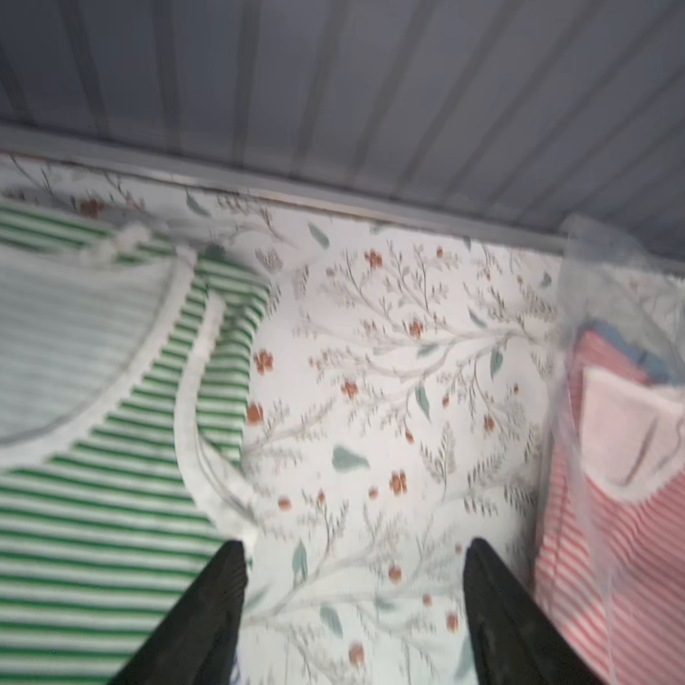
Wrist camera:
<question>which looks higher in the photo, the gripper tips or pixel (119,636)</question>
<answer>the gripper tips</answer>
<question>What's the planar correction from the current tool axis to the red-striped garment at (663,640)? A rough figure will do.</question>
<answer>25cm to the right, then 25cm down</answer>
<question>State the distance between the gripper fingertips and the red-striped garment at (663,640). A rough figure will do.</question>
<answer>38cm</answer>
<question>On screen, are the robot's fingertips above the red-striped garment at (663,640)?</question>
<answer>yes</answer>
